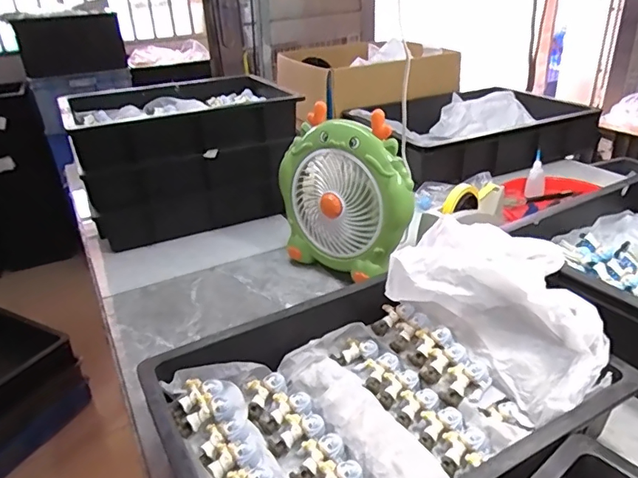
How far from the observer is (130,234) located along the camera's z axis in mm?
1206

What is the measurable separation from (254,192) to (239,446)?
77.4 centimetres

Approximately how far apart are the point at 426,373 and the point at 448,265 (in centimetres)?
13.3

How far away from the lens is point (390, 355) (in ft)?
2.070

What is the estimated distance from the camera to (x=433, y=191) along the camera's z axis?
3.810 ft

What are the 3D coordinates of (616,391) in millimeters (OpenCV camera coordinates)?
(288, 147, 478)

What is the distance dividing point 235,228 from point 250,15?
30.43 inches

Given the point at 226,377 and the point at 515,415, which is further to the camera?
the point at 226,377

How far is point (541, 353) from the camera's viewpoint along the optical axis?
55.4cm

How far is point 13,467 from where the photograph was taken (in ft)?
6.426

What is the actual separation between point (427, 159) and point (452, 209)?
0.300 m

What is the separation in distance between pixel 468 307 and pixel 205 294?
49.0 centimetres

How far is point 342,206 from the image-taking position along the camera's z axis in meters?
0.823

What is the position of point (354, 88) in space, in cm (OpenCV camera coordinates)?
(11.1, -48.0, 157.2)

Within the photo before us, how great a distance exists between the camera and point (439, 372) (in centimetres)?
58.9

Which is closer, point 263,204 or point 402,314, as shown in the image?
point 402,314

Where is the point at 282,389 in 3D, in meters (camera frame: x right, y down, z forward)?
(-0.045, 0.186, 0.608)

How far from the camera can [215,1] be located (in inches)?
97.32

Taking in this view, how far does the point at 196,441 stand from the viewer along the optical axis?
0.536 meters

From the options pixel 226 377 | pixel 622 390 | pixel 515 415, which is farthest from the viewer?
pixel 226 377

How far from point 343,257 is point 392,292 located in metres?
0.248

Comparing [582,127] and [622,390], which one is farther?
[582,127]

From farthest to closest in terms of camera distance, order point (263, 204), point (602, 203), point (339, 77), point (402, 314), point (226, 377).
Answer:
point (339, 77) → point (263, 204) → point (602, 203) → point (402, 314) → point (226, 377)
